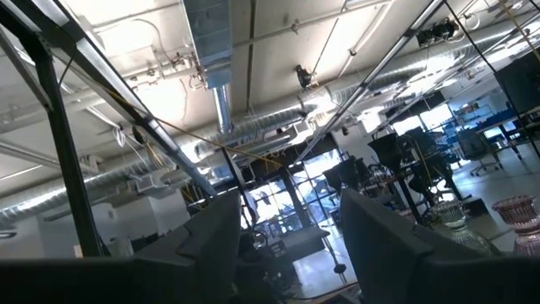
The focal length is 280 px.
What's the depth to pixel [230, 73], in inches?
Roughly 123.3in

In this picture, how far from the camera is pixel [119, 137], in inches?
Roughly 159.5in

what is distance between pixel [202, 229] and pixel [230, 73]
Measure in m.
Roughly 3.224m

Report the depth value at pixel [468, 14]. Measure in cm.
Roughly 463.3cm

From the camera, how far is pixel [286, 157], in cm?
Roughly 584.4cm

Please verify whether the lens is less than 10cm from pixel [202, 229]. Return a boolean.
True

